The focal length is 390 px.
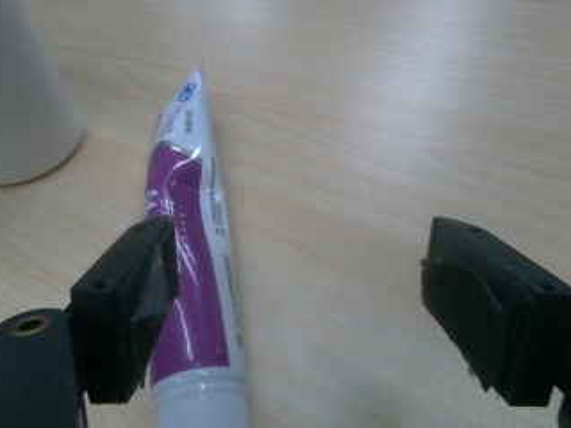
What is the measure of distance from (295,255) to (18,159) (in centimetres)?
15.4

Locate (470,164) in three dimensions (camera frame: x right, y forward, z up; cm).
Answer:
(9.7, 20.9, 2.6)

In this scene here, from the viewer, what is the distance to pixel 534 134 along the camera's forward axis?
8.78 inches

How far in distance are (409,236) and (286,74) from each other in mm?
153

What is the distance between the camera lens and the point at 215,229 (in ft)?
0.52

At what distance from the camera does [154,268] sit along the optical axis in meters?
0.08

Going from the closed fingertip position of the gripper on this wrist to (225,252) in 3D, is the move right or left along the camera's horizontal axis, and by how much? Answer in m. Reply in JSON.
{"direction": "left", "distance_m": 0.027}

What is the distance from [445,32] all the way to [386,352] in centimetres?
26.1

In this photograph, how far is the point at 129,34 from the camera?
321 millimetres

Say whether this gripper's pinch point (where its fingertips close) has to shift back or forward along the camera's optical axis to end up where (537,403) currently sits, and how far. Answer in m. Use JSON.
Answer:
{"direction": "back", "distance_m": 0.041}

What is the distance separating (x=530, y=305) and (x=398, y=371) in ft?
0.28

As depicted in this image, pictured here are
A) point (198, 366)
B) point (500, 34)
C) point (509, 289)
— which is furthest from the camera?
point (500, 34)

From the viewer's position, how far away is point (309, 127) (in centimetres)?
23.2

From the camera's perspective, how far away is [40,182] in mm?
207

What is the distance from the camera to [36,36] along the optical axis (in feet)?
0.60

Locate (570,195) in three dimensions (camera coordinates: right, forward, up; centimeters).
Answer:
(13.7, 19.4, 0.9)

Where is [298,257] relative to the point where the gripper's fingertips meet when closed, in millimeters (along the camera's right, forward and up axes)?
(3, 61, -13)

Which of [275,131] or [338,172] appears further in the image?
[275,131]

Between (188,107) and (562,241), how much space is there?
0.606ft

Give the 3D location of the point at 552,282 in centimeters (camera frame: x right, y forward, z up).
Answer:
(4.6, 6.9, -1.2)

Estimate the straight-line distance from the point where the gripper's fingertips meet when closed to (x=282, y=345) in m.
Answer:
0.06

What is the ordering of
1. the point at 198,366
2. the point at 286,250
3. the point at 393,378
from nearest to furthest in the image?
the point at 198,366
the point at 393,378
the point at 286,250

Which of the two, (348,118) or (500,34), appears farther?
(500,34)

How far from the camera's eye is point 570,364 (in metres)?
0.07

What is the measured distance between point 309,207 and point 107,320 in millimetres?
137

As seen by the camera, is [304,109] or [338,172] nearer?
[338,172]

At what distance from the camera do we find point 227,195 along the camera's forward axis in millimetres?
199
